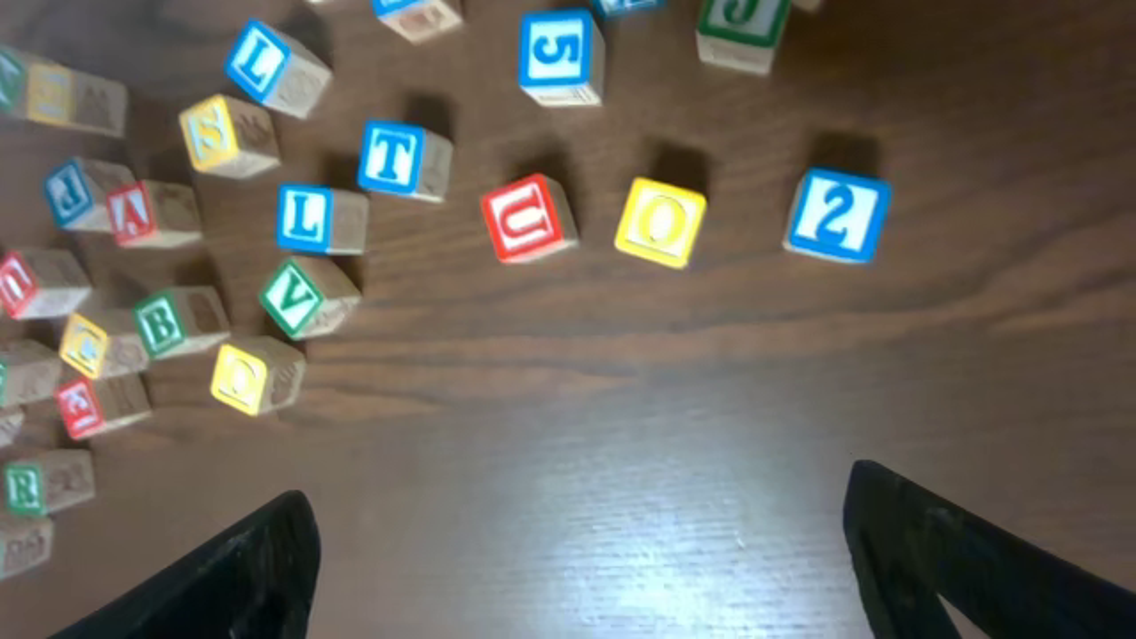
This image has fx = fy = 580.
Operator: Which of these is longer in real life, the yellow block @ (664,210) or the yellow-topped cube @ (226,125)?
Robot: yellow-topped cube
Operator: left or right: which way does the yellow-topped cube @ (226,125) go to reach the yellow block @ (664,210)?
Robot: right
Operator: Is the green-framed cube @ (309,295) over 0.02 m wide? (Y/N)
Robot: Y
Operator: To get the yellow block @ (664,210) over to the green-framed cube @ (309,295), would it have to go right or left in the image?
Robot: left
